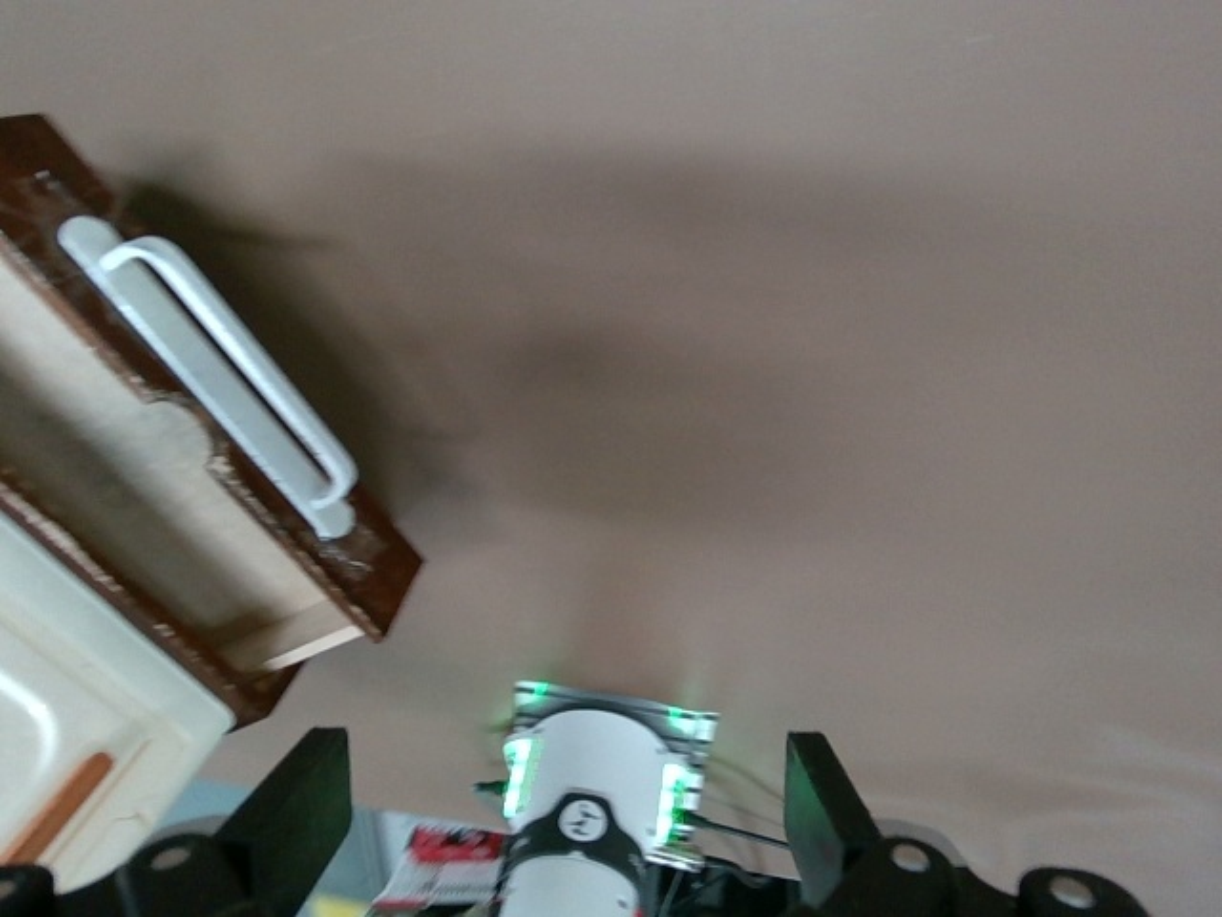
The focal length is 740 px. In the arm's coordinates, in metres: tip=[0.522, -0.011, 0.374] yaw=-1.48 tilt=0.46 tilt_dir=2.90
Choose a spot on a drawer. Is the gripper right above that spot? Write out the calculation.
Drawer: at (115, 480)
Spot straight below the gripper: (687, 218)
Gap right in the picture ≈ -0.321 m
Gap up in the picture ≈ -0.115 m
Picture right, in the arm's axes = (cos(yaw), sin(yaw)) = (cos(-1.48), sin(-1.48)) = (0.091, -0.996)
Picture up, in the arm's axes = (-sin(yaw), cos(yaw)) = (0.996, 0.091)
Move = gap right · picture right + gap up · picture up = -0.321 · (0.091, -0.996) + (-0.115) · (0.996, 0.091) = (-0.144, 0.309) m
Target = tip + move = (0.522, -0.011) + (-0.144, 0.309) = (0.378, 0.298) m
Length of the move = √((-0.144)² + 0.309²) = 0.341 m
Lined up (within 0.02 m)? 0.341 ≥ 0.02, so no
